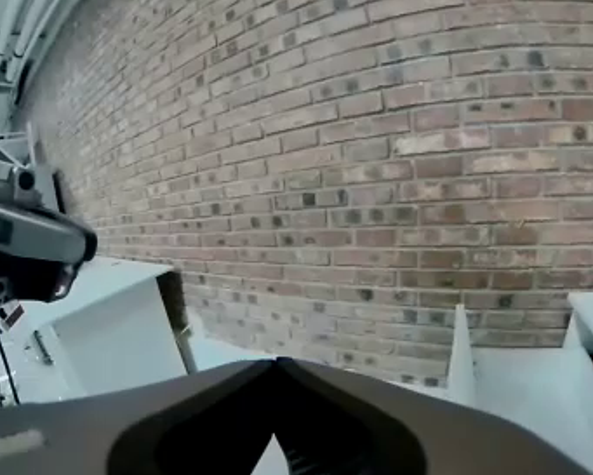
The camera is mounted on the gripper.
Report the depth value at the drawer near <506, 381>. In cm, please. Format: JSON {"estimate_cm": 48}
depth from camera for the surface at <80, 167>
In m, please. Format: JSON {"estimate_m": 1.41}
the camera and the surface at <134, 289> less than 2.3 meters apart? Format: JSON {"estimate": true}
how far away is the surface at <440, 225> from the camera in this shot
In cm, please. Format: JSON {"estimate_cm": 63}
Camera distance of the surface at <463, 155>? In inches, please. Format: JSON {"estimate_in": 22}
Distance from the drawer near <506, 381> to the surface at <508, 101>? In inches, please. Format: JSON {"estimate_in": 25}
